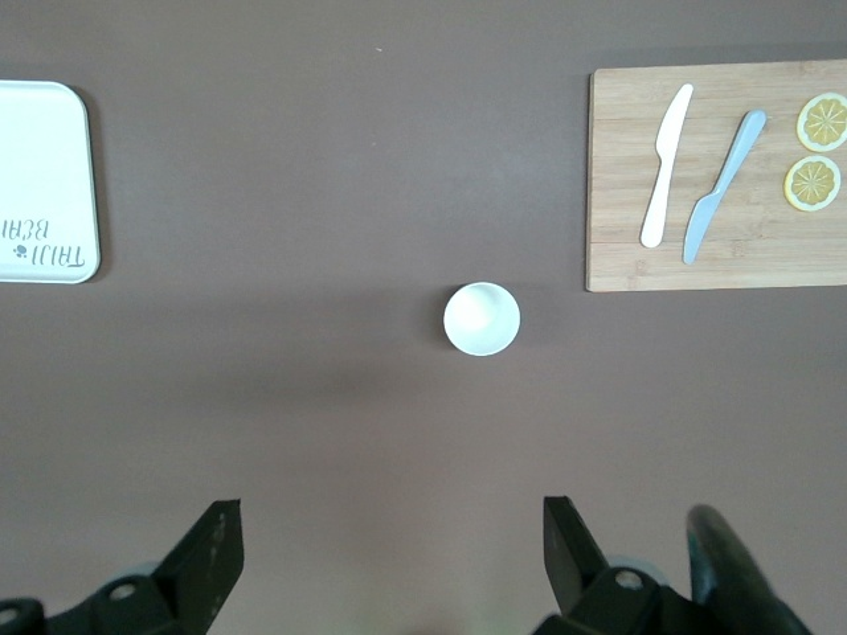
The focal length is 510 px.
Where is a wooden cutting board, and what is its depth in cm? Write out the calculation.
Location: (755, 232)
Edges: (716, 65), (716, 287)
Size in the image = 287 - 65 = 222 px
True size ~ 23.9 cm
Depth = focal length * true size / size in the image = 510 * 23.9 / 222 = 54.9 cm
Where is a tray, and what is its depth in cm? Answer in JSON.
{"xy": [48, 184], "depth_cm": 57.7}
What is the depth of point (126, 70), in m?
0.560
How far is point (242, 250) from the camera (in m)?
0.592
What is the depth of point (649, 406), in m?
0.617
